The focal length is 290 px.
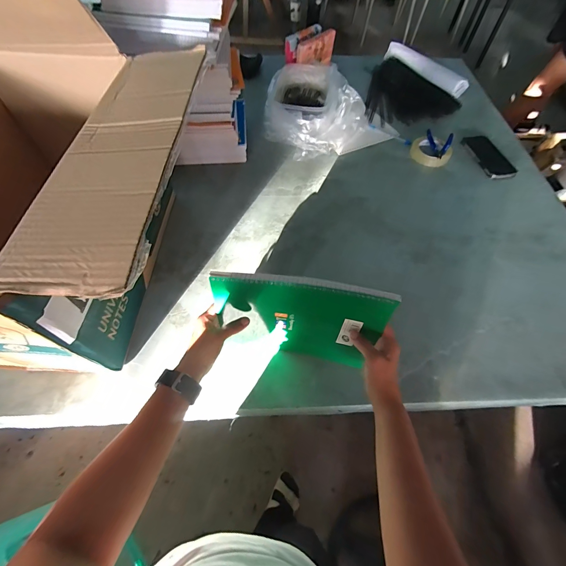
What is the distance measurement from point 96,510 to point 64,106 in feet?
2.261

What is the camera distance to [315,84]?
3.043 ft

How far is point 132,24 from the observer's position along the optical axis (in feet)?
1.643

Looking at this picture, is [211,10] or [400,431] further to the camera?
[211,10]

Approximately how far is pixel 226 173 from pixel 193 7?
0.313 meters

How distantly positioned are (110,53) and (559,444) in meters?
1.773

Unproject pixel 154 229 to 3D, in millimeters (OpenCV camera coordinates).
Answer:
(-268, -112, 611)

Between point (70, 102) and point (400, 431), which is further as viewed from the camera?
point (70, 102)

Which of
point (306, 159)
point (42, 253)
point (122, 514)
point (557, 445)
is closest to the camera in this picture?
point (42, 253)

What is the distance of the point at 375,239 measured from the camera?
2.174 feet

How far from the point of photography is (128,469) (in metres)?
0.327

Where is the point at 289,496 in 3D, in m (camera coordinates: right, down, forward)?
(0.025, 0.793, 1.086)

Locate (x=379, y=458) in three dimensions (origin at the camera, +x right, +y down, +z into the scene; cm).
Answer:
(12.3, 22.4, 37.4)

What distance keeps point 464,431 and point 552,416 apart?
338 millimetres

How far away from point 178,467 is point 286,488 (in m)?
0.422

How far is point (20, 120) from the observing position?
56.4cm

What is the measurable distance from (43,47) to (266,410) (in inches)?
27.16

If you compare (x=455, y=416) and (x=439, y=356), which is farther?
(x=455, y=416)

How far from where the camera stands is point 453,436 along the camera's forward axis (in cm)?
120.7

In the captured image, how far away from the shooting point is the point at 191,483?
111.4 cm

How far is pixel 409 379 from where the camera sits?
1.688 ft

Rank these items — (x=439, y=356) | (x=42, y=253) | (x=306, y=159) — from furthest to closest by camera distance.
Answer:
(x=306, y=159), (x=439, y=356), (x=42, y=253)

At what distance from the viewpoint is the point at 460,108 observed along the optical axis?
0.927 meters
